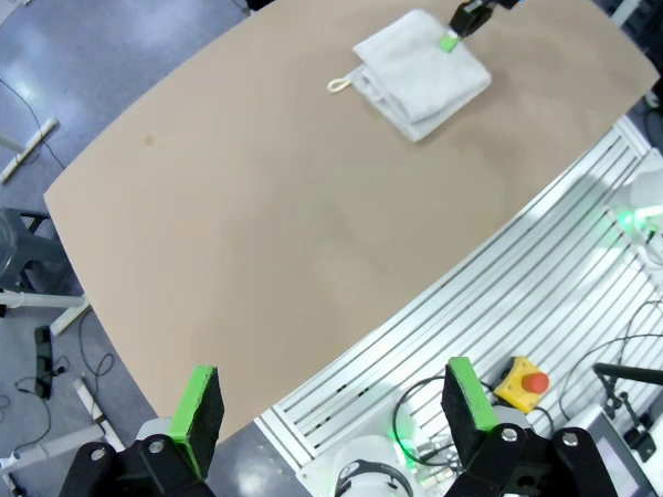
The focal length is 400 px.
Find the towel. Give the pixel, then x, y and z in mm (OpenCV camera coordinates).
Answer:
[422, 71], at (147, -288, 596)

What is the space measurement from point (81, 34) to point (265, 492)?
2621 mm

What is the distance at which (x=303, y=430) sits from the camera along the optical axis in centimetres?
69.4

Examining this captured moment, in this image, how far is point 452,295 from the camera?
70.8 cm

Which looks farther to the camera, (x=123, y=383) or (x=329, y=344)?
(x=123, y=383)

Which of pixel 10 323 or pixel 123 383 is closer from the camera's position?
pixel 123 383

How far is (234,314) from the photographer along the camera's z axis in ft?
1.963

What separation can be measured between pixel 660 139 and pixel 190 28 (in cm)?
241.5

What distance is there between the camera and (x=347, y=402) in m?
0.696

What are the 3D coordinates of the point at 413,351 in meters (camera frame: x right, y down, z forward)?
(0.149, 0.186, 0.700)

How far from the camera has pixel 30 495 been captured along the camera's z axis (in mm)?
1458

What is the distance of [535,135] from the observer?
0.601 metres

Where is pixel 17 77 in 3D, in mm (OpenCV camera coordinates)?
(-2030, -1131, 1849)

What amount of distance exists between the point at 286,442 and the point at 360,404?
0.523 ft

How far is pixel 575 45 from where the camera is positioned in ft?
2.043

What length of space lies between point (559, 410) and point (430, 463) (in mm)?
290

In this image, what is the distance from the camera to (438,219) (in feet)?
1.948

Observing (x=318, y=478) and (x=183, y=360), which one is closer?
(x=183, y=360)
